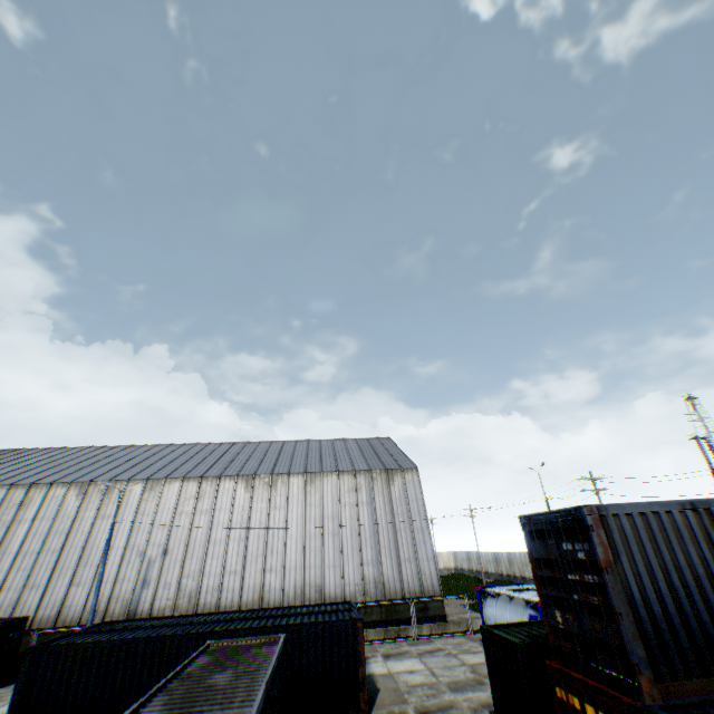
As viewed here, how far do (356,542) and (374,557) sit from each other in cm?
169

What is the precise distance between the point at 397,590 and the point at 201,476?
18000mm

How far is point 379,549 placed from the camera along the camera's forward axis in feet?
90.8

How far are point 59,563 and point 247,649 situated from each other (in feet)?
77.4

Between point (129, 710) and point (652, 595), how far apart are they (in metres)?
10.0

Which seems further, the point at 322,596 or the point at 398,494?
the point at 398,494

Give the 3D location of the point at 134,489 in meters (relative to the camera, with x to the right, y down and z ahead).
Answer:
(-18.16, 10.79, 29.12)

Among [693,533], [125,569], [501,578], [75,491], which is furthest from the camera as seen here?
[501,578]

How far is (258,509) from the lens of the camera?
94.8 feet

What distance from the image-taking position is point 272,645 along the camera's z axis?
1127 cm

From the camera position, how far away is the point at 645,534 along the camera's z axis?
23.2ft

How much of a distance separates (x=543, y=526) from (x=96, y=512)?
3223cm

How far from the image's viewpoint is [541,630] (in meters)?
10.9

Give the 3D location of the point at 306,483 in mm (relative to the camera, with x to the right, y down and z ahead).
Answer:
(-4348, 10846, 30578)

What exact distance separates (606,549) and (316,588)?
24.1m

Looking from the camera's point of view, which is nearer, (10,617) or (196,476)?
(10,617)

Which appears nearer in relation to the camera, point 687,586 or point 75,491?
point 687,586

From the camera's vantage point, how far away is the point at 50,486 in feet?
94.0

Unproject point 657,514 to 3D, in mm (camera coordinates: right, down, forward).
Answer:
(6142, 3225, 7293)

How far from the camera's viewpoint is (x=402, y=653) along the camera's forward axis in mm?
20203

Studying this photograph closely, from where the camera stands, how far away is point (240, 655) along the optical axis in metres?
10.4

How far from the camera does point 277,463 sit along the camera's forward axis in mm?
33969

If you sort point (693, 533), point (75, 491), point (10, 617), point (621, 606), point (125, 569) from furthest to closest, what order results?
point (75, 491) > point (125, 569) > point (10, 617) > point (693, 533) > point (621, 606)
